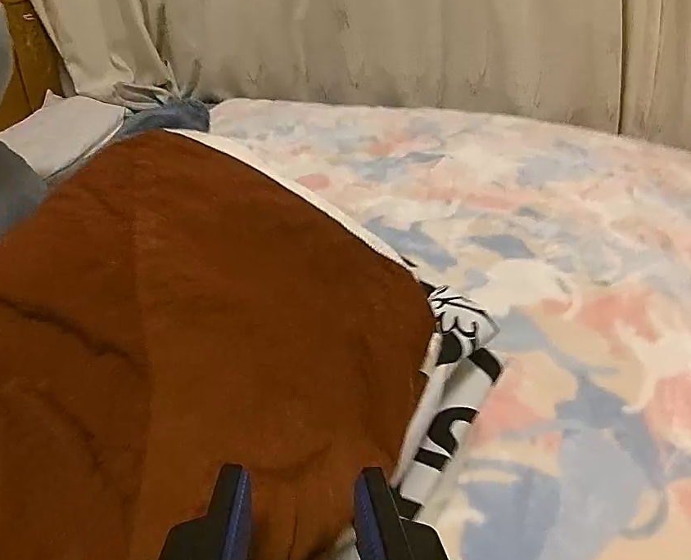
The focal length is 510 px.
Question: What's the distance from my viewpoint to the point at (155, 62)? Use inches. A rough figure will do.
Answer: approximately 50 in

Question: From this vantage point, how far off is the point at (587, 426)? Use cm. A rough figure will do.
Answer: approximately 33 cm

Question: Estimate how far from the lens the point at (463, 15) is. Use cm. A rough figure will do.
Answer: approximately 99 cm

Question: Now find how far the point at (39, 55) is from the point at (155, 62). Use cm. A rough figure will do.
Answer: approximately 43 cm

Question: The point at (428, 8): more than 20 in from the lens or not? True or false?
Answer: true

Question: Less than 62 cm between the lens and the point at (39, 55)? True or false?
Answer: false

